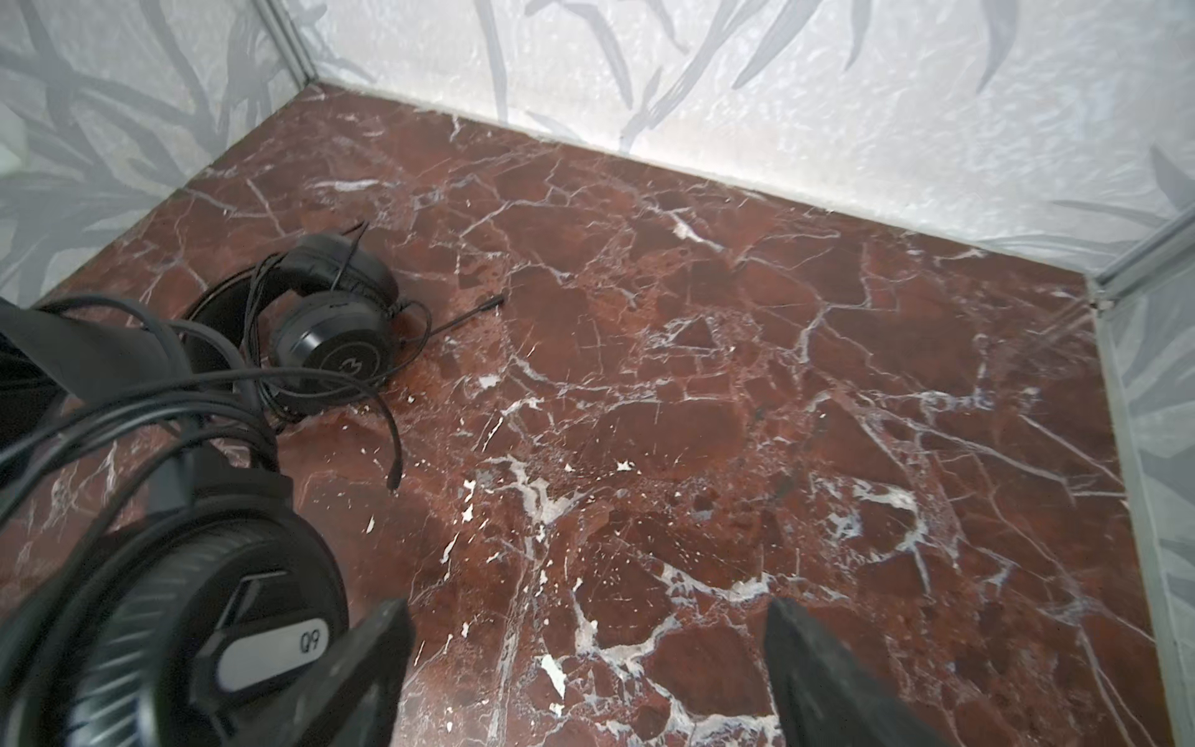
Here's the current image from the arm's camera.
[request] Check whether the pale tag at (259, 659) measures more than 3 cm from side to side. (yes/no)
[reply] no
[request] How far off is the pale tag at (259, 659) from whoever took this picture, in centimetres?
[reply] 12.5 cm
